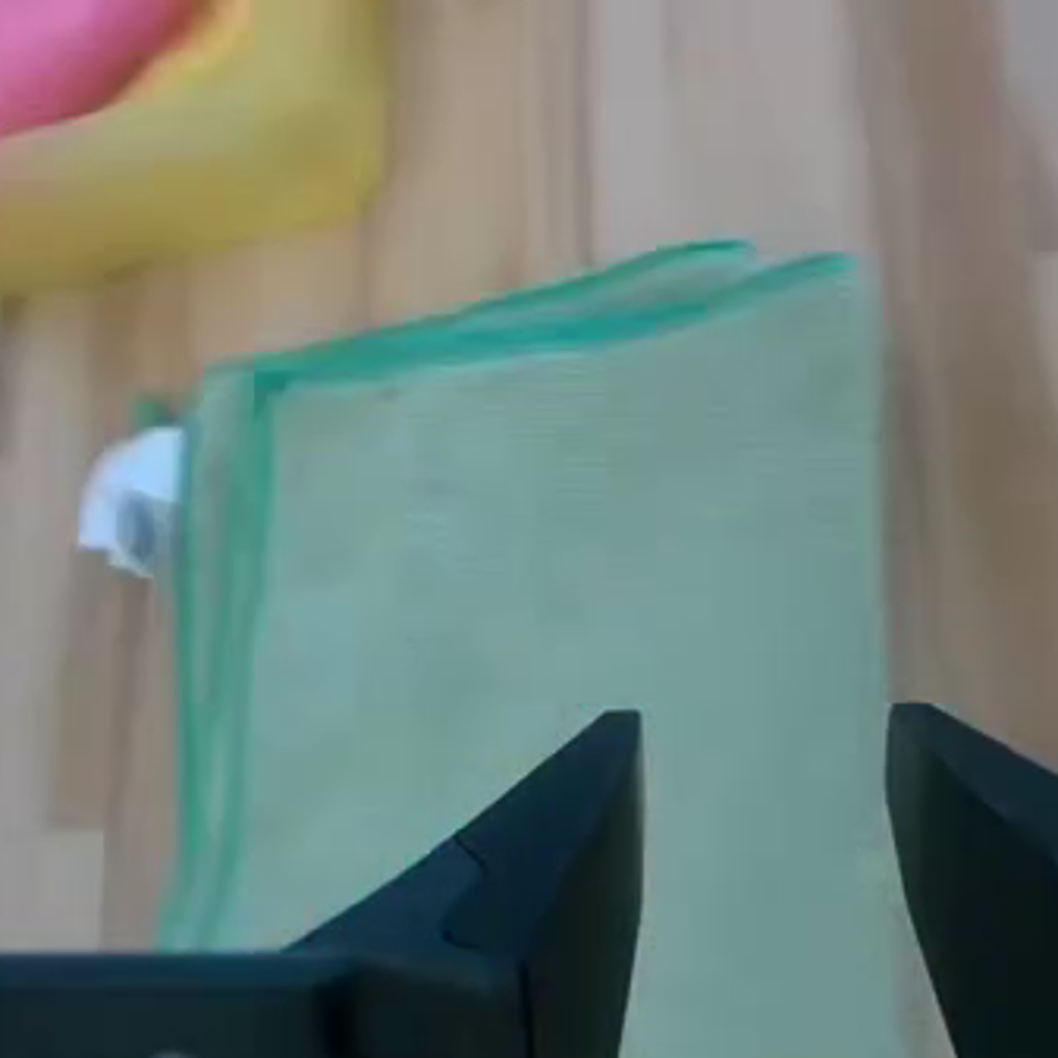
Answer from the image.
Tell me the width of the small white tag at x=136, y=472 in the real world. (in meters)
0.027 m
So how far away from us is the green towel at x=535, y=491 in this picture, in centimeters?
26.6 cm
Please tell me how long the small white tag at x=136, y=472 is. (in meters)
0.039 m
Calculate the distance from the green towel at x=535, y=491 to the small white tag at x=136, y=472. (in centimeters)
12.6 cm
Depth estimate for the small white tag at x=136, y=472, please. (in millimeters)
298 mm
